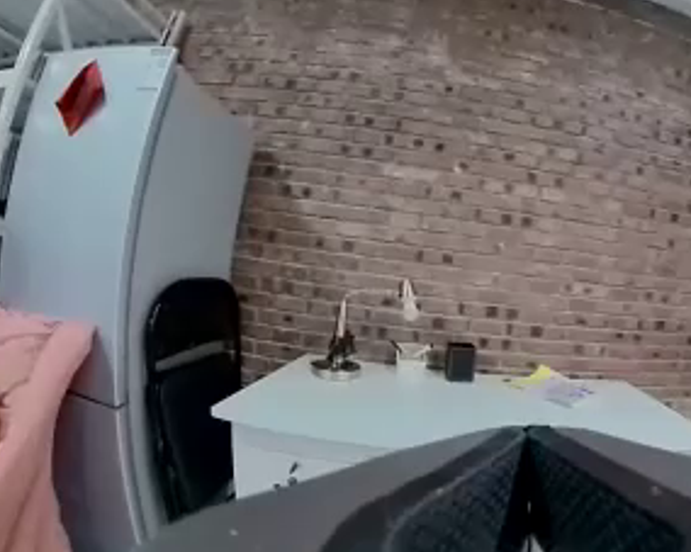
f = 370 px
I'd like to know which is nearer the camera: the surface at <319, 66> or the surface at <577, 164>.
The surface at <577, 164> sits closer.
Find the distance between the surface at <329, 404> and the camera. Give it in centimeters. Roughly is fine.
Its depth is about 96 cm.
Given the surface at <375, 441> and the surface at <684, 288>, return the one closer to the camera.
It looks like the surface at <375, 441> is nearer.
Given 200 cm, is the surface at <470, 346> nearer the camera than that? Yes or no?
yes
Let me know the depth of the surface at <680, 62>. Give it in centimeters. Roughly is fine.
The surface at <680, 62> sits about 99 cm away.
